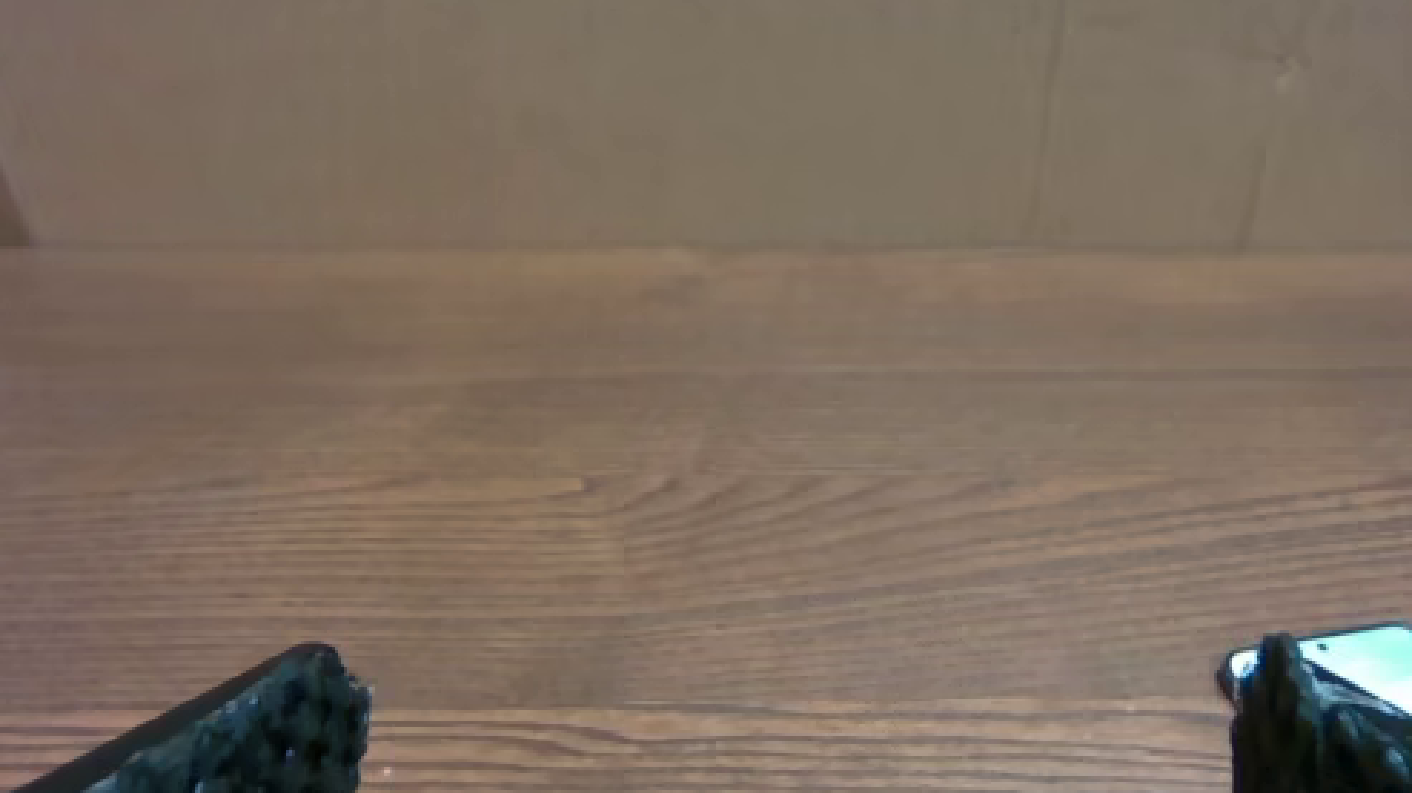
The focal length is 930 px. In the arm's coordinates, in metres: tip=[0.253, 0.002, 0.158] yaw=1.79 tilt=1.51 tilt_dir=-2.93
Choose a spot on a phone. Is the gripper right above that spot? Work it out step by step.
Phone: pixel (1390, 662)
Where the gripper would land: below the image
Offset right in the image ~ 0.199 m
Offset up in the image ~ 0.152 m
Image right, in the arm's axes = (cos(yaw), sin(yaw)) = (cos(1.79), sin(1.79)) = (-0.217, 0.976)
Image up, in the arm's axes = (-sin(yaw), cos(yaw)) = (-0.976, -0.217)
Move = offset right * image right + offset up * image up = 0.199 * (-0.217, 0.976) + 0.152 * (-0.976, -0.217) = (-0.192, 0.161) m
Goal = tip + move = (0.253, 0.002) + (-0.192, 0.161) = (0.061, 0.163) m
Length of the move = sqrt((-0.192)**2 + 0.161**2) = 0.251 m
Lined up (within 0.02 m)? 0.251 >= 0.02, so no
